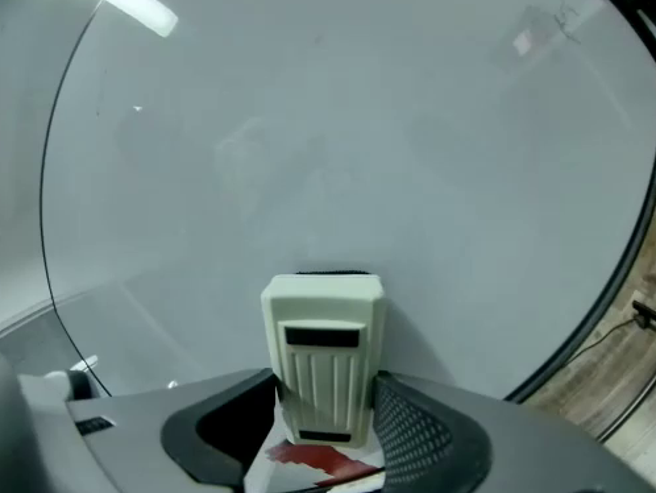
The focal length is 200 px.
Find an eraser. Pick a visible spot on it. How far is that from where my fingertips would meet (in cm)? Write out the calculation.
Where the fingertips would meet: at (315, 368), depth ≈ 10.7 cm
Eraser: at (322, 352), depth ≈ 9.1 cm
Forward = object depth − fingertip depth = 9.1 − 10.7 = -1.6 cm
Right of the fingertips ≈ 0.4 cm
Down from the fingertips ≈ -1.6 cm
Distance = √(forward² + right² + down²) = √((-1.6)² + 0.4² + (-1.6)²) = 2.3 cm
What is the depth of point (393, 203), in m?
0.093
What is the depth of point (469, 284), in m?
0.095
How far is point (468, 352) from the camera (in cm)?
10.5
